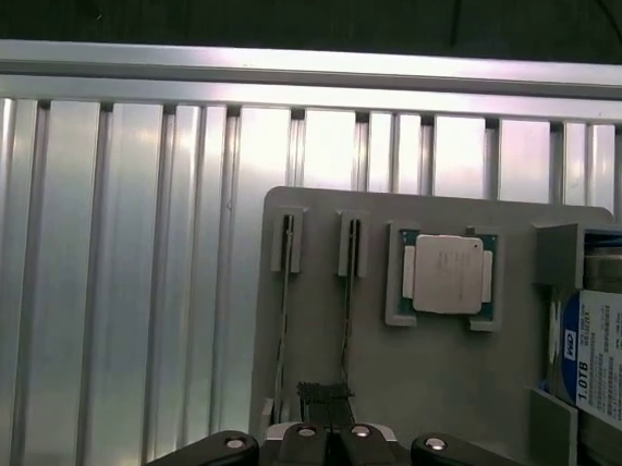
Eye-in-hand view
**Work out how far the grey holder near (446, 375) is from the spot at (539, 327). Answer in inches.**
About 2.4 in

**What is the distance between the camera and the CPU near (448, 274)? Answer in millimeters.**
About 236 mm

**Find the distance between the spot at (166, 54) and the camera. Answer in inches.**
About 10.4 in

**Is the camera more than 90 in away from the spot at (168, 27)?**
No

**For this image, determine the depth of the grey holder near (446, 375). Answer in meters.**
About 0.246 m

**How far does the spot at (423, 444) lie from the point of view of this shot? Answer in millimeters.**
About 99 mm

